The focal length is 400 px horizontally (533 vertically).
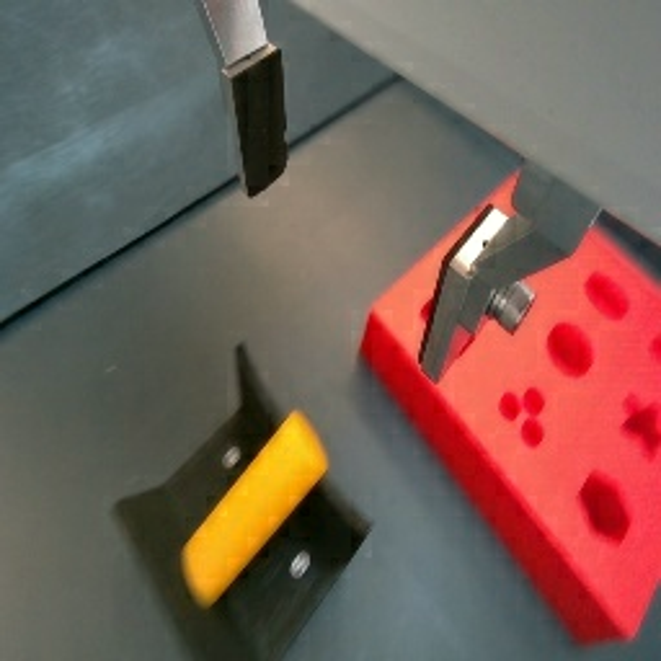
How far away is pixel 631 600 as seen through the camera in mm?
249

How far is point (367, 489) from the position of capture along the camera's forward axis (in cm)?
31.0

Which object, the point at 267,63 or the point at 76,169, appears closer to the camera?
the point at 267,63

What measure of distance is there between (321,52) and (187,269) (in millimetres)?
261

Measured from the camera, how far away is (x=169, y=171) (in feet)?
1.271

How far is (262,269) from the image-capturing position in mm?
386

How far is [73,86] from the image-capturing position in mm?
341

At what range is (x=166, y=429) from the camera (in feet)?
1.020

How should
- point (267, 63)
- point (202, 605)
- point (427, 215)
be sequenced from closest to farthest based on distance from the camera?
point (267, 63)
point (202, 605)
point (427, 215)

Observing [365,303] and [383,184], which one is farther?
[383,184]

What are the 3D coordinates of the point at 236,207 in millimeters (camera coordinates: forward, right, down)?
(415, -89, -95)

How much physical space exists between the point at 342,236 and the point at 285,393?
0.148 m

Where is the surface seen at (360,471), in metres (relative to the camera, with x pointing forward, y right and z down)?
(0.315, 0.029, 0.083)

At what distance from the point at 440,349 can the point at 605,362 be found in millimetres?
285

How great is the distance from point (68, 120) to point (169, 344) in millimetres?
168

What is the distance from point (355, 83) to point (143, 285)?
0.322 m

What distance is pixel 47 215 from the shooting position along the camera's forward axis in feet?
1.102

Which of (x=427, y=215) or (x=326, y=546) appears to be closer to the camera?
(x=326, y=546)

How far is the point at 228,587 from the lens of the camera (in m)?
0.265

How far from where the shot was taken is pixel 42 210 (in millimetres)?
334

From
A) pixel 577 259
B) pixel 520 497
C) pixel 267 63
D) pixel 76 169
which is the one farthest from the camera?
pixel 577 259

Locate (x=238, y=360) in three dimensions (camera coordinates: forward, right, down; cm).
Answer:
(26.6, -5.6, 1.5)

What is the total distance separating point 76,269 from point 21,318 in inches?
2.02
